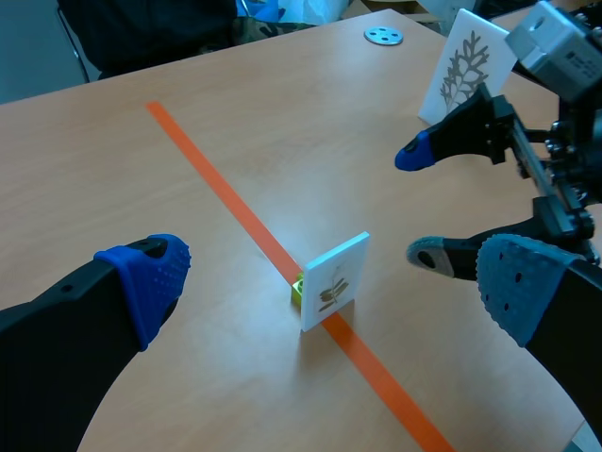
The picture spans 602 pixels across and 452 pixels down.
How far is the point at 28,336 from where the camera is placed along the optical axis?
6.3cm

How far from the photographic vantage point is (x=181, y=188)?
1.367 ft

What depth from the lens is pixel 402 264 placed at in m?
0.372

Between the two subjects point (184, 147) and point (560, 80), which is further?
point (184, 147)

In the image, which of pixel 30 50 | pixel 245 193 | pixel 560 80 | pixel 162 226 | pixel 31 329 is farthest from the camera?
pixel 30 50

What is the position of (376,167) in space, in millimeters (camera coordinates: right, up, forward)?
(93, 72, 457)

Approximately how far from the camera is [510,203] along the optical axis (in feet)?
1.421

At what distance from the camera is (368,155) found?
47.0 cm

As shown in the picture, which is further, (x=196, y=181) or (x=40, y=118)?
(x=40, y=118)

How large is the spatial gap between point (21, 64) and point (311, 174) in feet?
2.768

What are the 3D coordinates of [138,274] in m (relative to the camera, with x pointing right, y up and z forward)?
(-0.039, -0.012, 0.089)

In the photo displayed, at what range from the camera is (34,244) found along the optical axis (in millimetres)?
360

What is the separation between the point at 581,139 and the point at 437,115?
35.7 centimetres

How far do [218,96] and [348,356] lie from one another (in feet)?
1.299

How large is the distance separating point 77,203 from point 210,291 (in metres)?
0.184

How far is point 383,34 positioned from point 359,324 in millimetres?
599

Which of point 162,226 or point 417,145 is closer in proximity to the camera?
point 417,145

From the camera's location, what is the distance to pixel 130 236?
0.373 m

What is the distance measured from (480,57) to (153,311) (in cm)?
49.1

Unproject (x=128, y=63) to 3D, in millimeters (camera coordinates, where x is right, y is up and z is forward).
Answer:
(-365, 344, 788)

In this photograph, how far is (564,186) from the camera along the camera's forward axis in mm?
192

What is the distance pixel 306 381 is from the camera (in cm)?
29.7

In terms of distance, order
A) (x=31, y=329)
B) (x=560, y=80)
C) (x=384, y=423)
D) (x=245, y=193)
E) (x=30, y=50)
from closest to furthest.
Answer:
(x=31, y=329) < (x=560, y=80) < (x=384, y=423) < (x=245, y=193) < (x=30, y=50)
